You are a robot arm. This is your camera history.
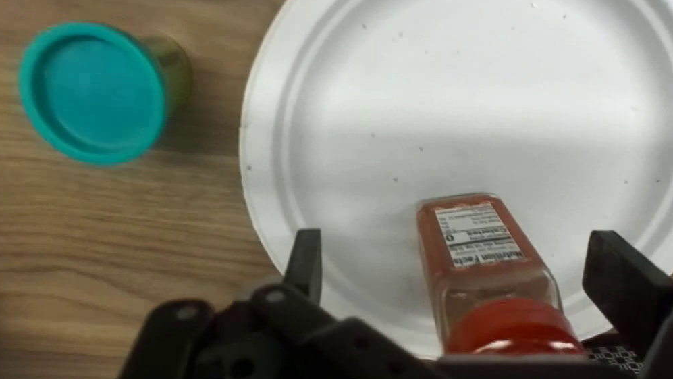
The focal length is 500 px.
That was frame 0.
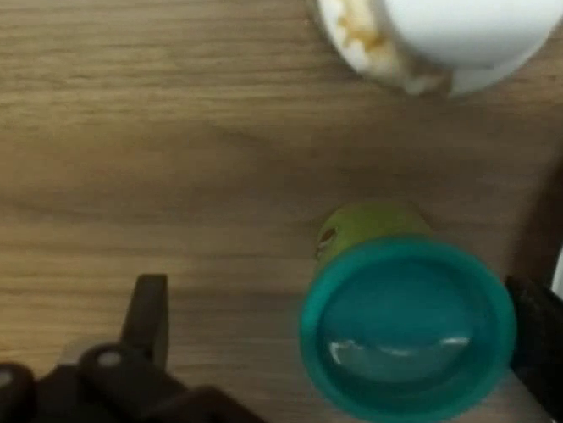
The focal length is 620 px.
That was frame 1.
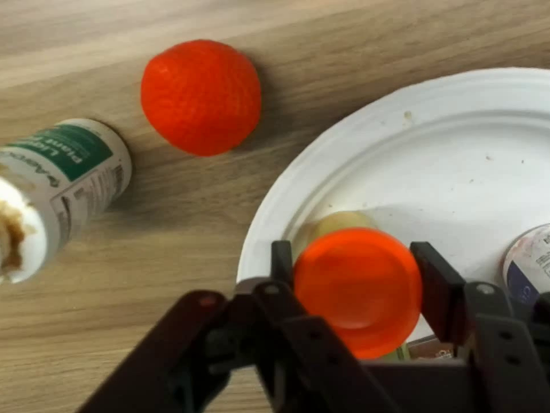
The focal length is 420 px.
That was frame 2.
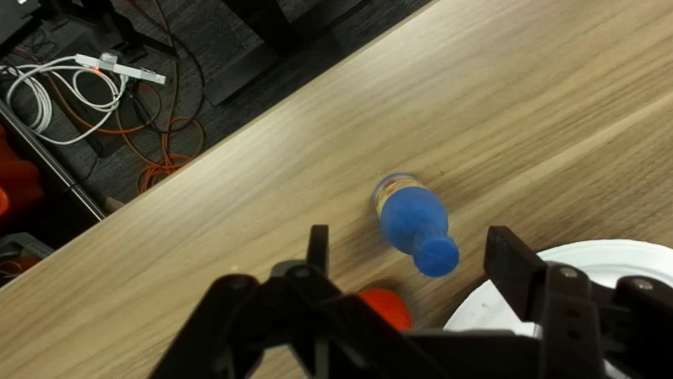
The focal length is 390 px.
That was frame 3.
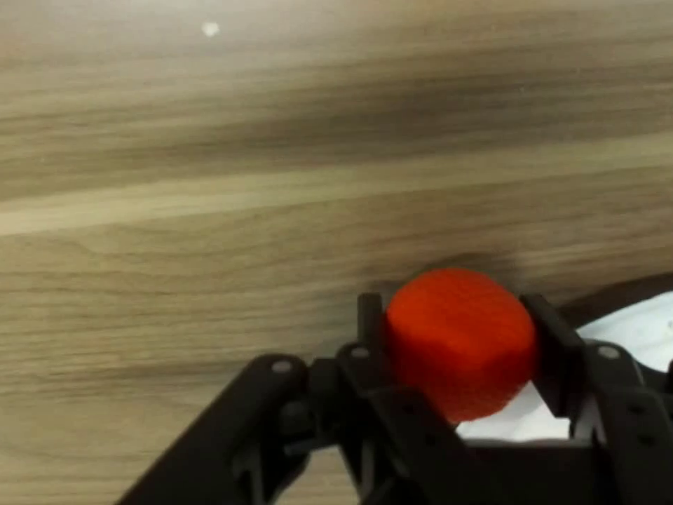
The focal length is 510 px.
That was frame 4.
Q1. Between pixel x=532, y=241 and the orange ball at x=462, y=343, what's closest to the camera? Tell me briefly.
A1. Should be the orange ball at x=462, y=343.

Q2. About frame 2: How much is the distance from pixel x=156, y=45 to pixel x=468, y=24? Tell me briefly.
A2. It comes to 5.0 in.

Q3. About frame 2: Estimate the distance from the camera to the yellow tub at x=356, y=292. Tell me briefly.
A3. It's 6.2 in away.

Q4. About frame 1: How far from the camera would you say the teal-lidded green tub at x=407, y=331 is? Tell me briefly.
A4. 6.2 in, roughly.

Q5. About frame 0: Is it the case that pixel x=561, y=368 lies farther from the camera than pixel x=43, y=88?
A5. no

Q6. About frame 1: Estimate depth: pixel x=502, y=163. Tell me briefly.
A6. Depth: 7.6 in.

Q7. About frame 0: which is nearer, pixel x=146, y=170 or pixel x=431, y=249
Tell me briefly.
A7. It's pixel x=431, y=249.

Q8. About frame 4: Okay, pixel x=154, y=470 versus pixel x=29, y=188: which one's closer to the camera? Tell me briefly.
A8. Going with pixel x=154, y=470.

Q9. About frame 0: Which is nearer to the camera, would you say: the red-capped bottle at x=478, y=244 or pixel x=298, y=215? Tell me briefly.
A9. The red-capped bottle at x=478, y=244 is nearer.

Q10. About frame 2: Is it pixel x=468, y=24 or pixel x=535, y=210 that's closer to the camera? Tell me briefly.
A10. Pixel x=468, y=24, by the look of it.

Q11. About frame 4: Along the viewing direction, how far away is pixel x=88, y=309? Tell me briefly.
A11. Around 7.6 in.

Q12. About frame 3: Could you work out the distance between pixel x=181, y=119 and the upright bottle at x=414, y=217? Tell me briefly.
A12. About 51.1 in.

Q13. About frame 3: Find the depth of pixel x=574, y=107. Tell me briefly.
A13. Its depth is about 9.5 in.

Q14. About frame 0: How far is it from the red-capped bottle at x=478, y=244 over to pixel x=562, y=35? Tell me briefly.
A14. 4.0 in or so.

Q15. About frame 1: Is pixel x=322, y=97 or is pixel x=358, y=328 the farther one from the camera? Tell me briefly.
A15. That would be pixel x=322, y=97.

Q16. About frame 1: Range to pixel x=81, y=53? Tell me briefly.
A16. 7.2 in from the camera.

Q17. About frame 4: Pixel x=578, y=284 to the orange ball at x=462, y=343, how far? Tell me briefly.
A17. Around 2.5 in, point to point.

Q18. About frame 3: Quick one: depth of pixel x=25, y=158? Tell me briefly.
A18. Maybe 49.4 in.

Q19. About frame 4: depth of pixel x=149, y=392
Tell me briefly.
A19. Its depth is about 8.2 in.

